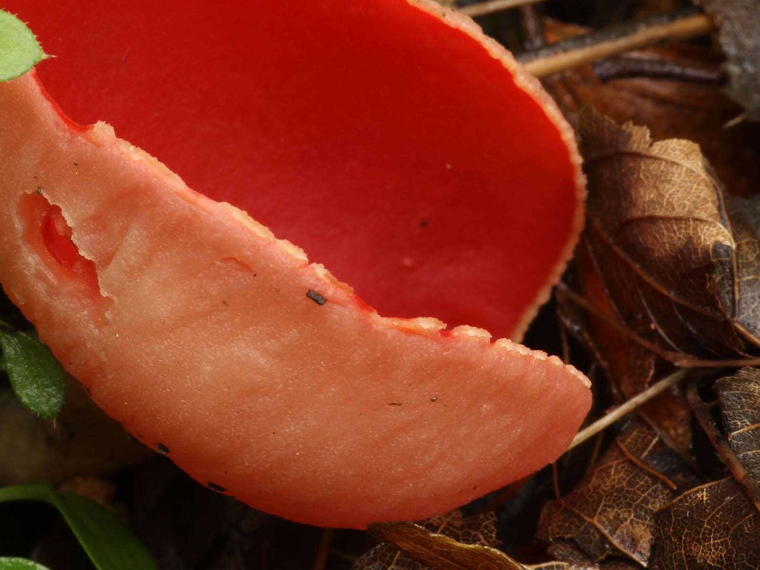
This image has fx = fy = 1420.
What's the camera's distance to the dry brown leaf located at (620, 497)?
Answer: about 78 mm
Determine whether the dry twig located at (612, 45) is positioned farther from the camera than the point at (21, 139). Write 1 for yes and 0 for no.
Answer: 1
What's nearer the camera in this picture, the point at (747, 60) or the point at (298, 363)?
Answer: the point at (298, 363)
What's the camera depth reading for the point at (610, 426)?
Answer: about 83 mm
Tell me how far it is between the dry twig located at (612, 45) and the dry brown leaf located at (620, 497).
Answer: about 31 mm
